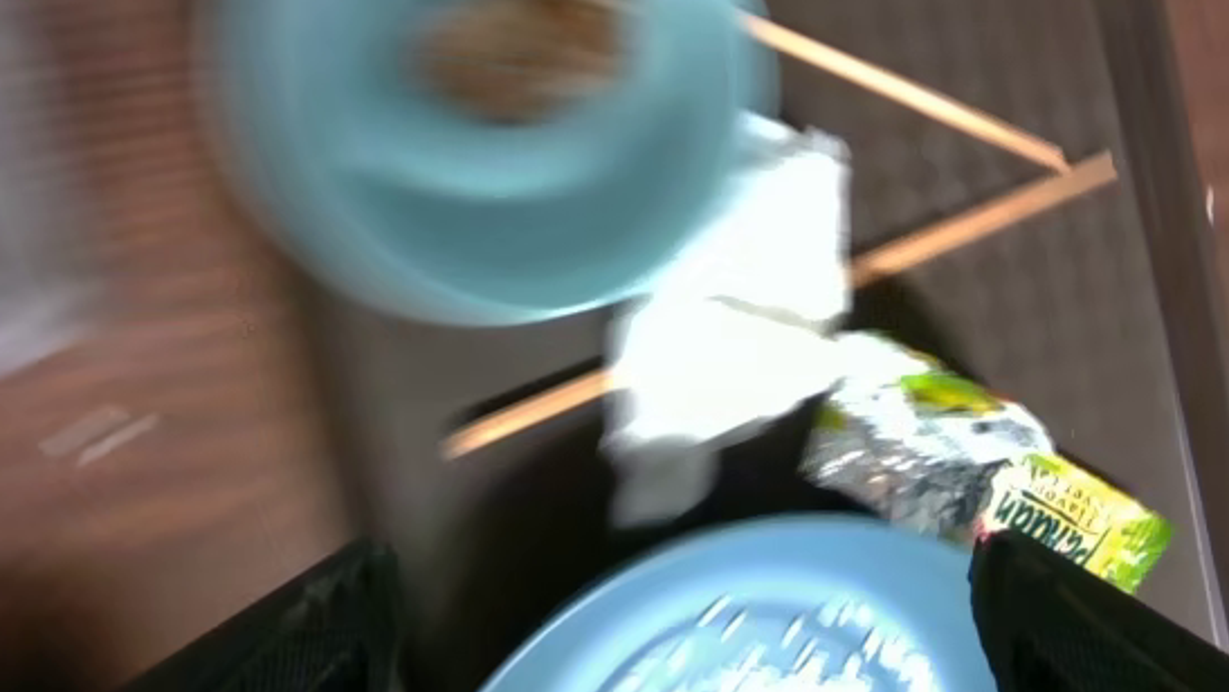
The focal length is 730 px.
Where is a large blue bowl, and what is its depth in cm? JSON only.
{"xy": [472, 221], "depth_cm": 20.7}
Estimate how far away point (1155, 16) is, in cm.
27.3
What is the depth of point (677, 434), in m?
0.208
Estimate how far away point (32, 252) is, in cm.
19.1
